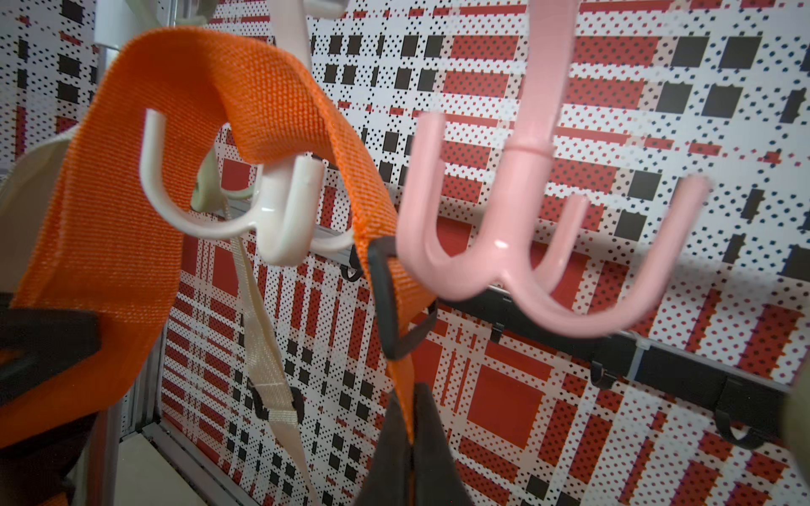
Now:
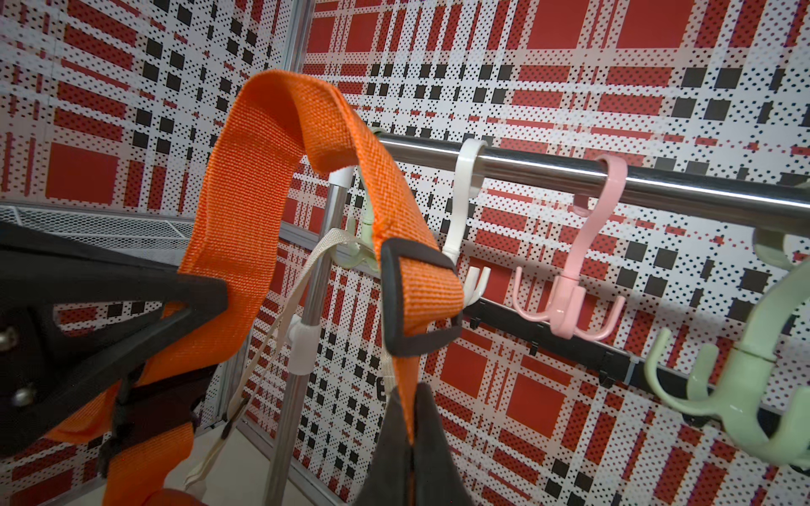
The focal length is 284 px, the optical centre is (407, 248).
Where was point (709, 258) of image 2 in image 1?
[756, 187]
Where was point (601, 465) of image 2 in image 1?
[591, 484]
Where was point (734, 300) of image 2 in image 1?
[793, 249]
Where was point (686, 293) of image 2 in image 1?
[718, 243]
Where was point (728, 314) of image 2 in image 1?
[782, 270]
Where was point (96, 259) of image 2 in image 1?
moved
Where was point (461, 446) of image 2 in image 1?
hidden
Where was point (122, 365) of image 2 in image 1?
moved
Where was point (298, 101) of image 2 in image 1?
moved
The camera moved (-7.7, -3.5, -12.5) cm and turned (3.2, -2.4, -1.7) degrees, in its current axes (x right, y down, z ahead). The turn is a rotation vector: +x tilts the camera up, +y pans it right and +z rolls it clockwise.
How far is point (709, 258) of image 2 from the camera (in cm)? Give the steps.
Match in image 1: (756, 187)
Lens distortion: small
Without the rotation = (756, 187) rotated by (-3.2, 2.4, 1.7) degrees = (785, 212)
Shift in x = 785 - 709 = 76 px
Pixels from centre = 785 - 407 = 378 px
Depth = (focal length * move right - pixels from centre * move ahead) / shift = (284 * (-7.7) - 378 * (-12.5)) / 76 = (-2186.8 - (-4725)) / 76 = 2538.2 / 76 = 33.4 cm
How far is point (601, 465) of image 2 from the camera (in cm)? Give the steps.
Match in image 1: (591, 484)
Lens distortion: small, but non-square pixels can throw off triangulation
Depth ~ 39.3 cm
